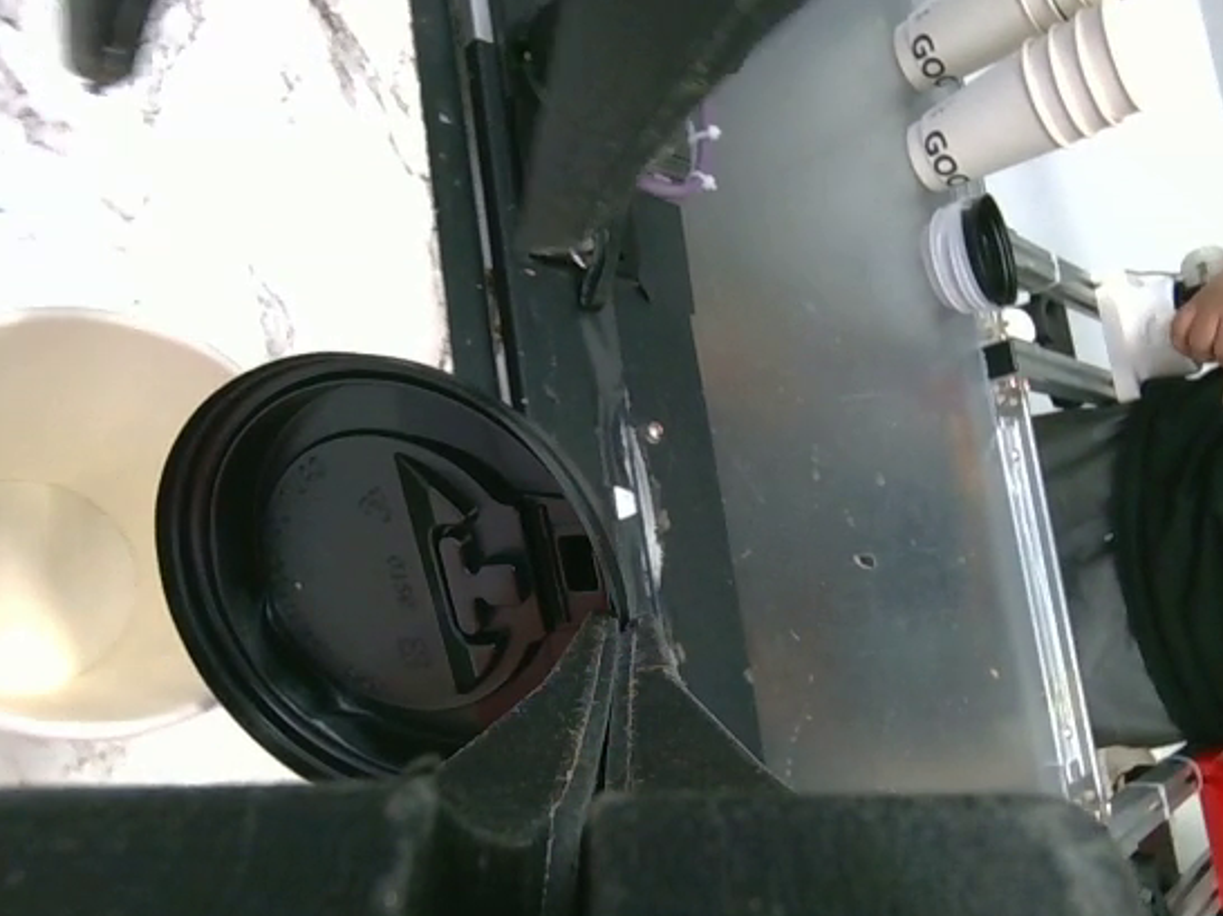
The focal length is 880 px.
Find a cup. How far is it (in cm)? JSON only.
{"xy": [63, 404], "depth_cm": 21.1}
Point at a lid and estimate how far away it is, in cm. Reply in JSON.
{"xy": [388, 558], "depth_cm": 16.6}
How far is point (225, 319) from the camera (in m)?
0.311
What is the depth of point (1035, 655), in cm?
73.9
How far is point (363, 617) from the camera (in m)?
0.172
